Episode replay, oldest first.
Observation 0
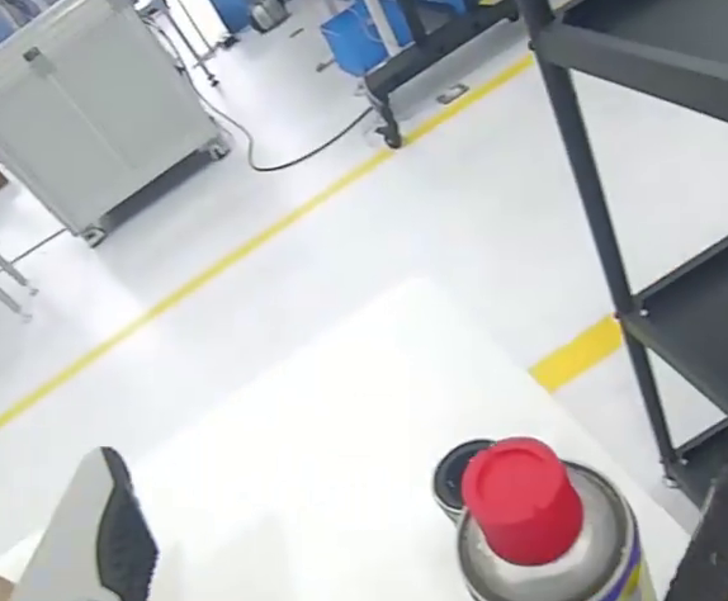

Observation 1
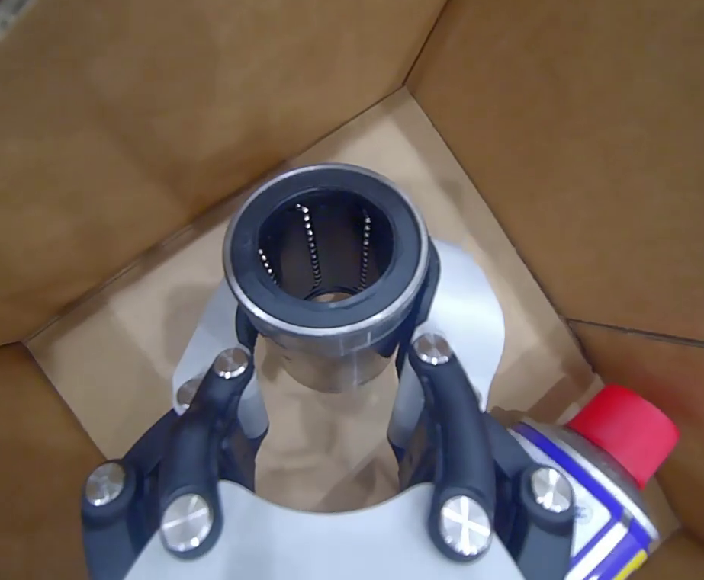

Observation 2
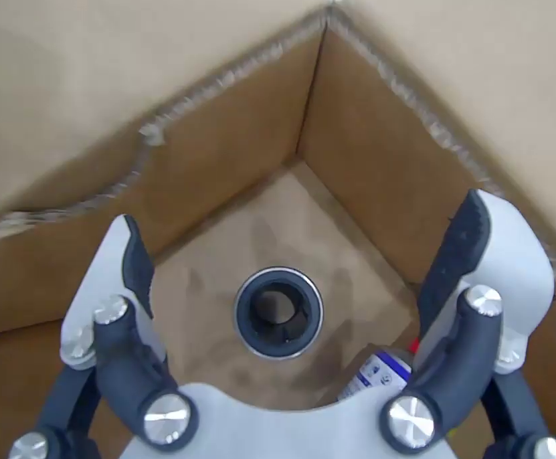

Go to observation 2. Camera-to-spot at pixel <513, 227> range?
Seen from the camera, the spot at pixel <513, 227> lies at a depth of 8 cm.
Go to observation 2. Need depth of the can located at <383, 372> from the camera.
The depth of the can located at <383, 372> is 21 cm.
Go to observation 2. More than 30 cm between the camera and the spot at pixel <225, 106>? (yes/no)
No.
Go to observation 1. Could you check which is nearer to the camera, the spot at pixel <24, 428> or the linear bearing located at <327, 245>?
Of the spot at pixel <24, 428> and the linear bearing located at <327, 245>, the shallower in depth is the linear bearing located at <327, 245>.
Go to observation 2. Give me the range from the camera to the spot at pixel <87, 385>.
From where the picture was taken, the spot at pixel <87, 385> is about 8 cm away.
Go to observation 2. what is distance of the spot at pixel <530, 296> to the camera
The spot at pixel <530, 296> appears at a camera distance of 7 cm.
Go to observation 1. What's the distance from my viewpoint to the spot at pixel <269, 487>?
The range from the camera to the spot at pixel <269, 487> is 17 cm.
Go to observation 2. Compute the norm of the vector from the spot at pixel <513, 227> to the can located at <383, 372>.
The can located at <383, 372> lies at a distance from the spot at pixel <513, 227> of about 16 cm.
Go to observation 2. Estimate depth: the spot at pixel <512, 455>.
The spot at pixel <512, 455> sits 6 cm from the camera.
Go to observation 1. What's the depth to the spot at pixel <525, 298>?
The photo places the spot at pixel <525, 298> at a depth of 19 cm.
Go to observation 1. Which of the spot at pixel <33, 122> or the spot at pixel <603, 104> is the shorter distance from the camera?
The spot at pixel <33, 122> and the spot at pixel <603, 104> differ in depth, and the closer of them is the spot at pixel <33, 122>.
